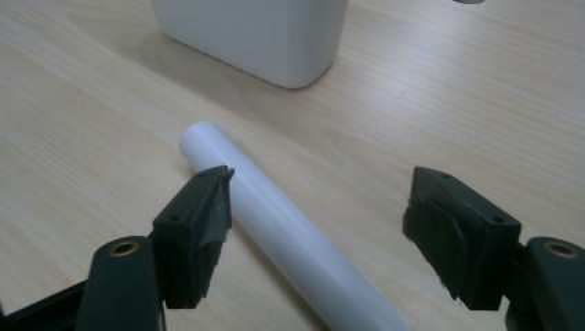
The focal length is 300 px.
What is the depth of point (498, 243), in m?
0.067
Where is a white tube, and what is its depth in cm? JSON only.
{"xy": [327, 280], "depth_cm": 12.0}
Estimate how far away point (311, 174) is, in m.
0.175
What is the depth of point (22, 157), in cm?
17.1
